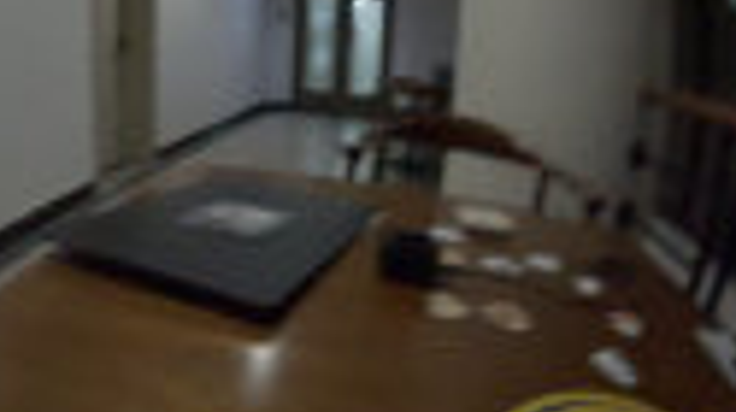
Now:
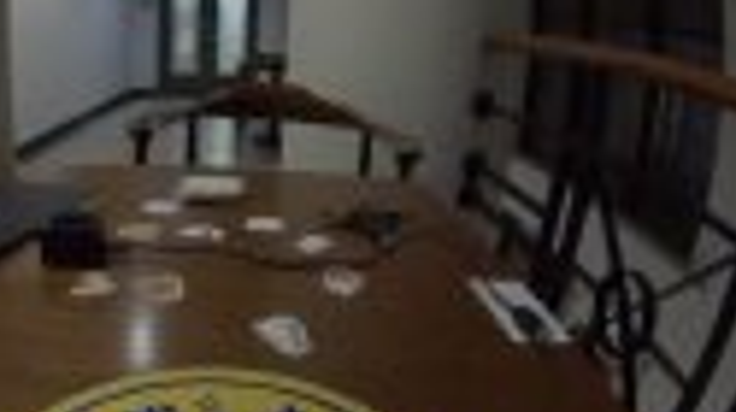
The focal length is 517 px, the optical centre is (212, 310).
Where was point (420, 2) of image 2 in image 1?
[587, 49]
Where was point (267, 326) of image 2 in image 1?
[601, 358]
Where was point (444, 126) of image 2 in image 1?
[605, 173]
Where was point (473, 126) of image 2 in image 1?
[629, 175]
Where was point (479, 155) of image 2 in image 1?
[631, 204]
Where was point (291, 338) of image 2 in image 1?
[623, 369]
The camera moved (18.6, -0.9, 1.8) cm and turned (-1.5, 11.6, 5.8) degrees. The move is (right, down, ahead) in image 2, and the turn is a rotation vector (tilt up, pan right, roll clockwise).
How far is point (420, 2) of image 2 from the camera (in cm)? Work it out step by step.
In image 1: (587, 49)
Lens distortion: too large to triangulate
Depth by eye ~ 118.2 cm
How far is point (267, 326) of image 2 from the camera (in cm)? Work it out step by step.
In image 1: (601, 358)
Lens distortion: too large to triangulate
Depth by eye ~ 32.8 cm
